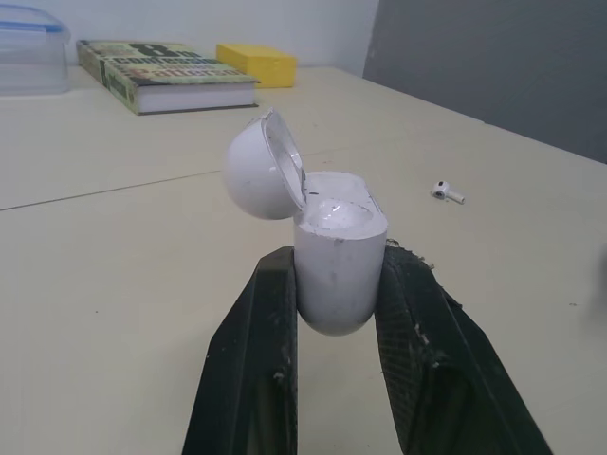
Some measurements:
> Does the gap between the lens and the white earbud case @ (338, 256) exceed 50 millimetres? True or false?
true
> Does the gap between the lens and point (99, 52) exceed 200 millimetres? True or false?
true
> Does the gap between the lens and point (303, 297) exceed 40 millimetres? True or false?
true
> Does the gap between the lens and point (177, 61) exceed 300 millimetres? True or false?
true
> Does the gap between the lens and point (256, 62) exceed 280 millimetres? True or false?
true
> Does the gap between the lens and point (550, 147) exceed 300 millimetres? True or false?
true
